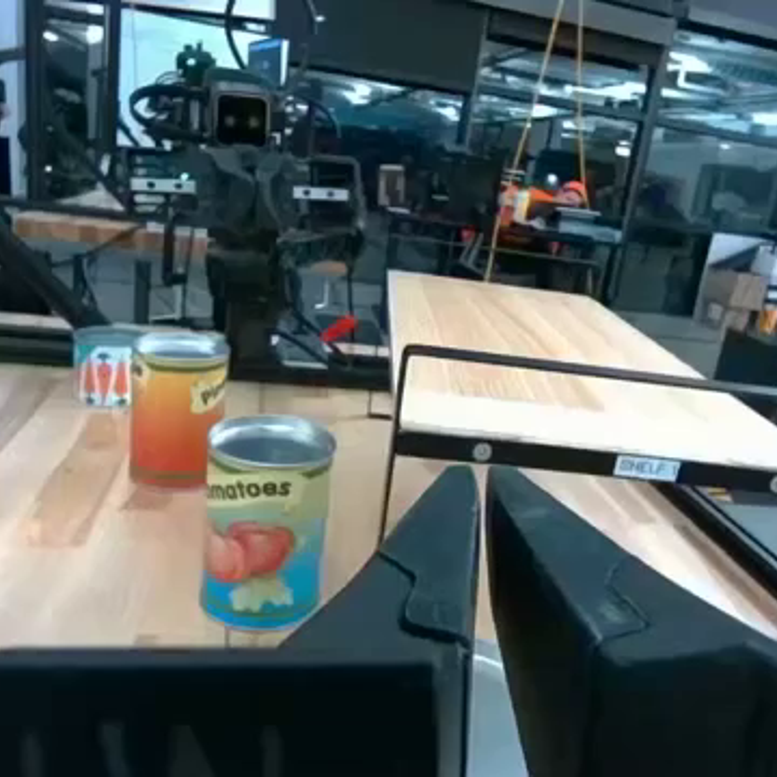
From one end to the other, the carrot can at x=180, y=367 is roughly 0.108 m.
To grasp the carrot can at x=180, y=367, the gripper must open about 0.060 m.
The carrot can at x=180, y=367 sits 0.469 m from the camera.
